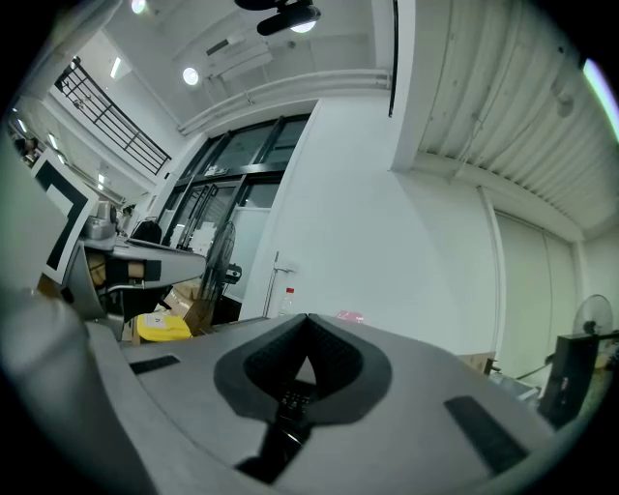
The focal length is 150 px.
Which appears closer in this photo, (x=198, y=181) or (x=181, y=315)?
(x=181, y=315)

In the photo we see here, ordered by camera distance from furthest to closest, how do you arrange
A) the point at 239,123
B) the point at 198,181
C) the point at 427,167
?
the point at 239,123
the point at 198,181
the point at 427,167

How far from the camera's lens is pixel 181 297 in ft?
3.68

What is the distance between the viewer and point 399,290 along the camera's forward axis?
964mm

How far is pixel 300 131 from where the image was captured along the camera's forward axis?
2426 millimetres

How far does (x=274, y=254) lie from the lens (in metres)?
1.26

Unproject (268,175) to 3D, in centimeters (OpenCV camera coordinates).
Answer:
(-62.1, -102.2, 200.4)

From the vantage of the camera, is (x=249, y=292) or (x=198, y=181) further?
(x=198, y=181)

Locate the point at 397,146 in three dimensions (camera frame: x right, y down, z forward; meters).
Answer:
(0.747, -0.848, 1.016)

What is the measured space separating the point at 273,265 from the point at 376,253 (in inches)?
33.65

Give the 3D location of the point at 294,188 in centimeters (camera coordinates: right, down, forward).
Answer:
(-16.4, -58.4, 144.9)

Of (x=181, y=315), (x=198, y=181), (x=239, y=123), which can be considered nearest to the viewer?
(x=181, y=315)

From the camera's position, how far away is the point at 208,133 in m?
3.09

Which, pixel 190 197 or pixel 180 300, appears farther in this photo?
pixel 190 197

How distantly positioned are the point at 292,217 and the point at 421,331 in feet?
4.67

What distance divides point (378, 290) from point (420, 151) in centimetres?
149.1

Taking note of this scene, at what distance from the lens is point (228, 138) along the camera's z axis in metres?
2.99

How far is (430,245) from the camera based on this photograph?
1006 millimetres

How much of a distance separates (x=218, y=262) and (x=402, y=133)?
5.765 feet

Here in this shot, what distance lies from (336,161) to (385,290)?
135.5 centimetres

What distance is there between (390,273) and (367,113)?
230.9 cm

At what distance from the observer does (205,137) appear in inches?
124.17

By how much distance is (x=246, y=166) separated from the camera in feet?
6.94
